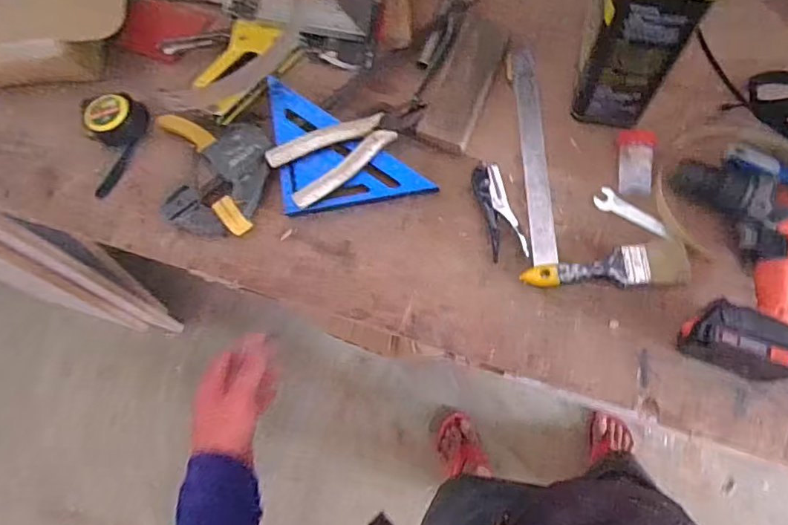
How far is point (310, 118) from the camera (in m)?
0.66
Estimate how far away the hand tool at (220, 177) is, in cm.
66.6
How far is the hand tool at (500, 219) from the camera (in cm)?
66.1
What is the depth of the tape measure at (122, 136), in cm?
67.0
